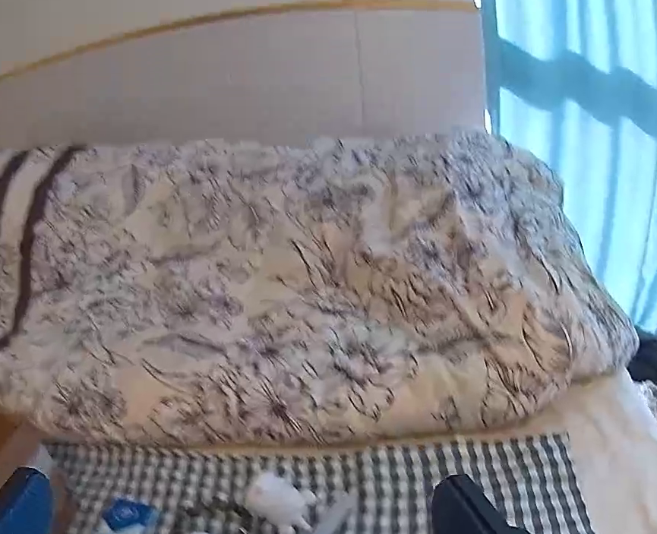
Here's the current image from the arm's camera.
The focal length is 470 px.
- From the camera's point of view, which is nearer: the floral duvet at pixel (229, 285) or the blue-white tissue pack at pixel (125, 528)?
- The blue-white tissue pack is nearer the lens.
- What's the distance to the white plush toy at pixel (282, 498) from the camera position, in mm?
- Close to 431 mm.
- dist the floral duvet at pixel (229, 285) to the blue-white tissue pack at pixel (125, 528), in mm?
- It comes to 381 mm.
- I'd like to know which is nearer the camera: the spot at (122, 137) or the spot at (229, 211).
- That's the spot at (229, 211).
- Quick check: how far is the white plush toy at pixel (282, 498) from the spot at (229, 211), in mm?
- I'd say 490 mm.
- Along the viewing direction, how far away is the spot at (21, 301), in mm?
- The depth is 735 mm.
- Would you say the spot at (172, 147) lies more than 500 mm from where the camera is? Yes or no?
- yes
